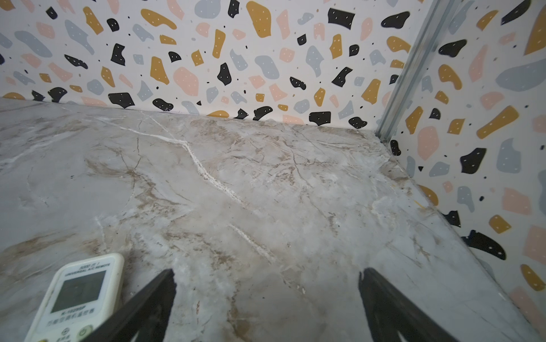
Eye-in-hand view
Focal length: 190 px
- Operator question: is the white remote control on the right of the gripper? Return a boolean.
- false
- Quick check: fingertips to the white remote control, along the approach axis, how far (cm)? Round it.
- approx. 4 cm
- In image space from the wrist cam, does the gripper go up or down toward the white remote control?
- down
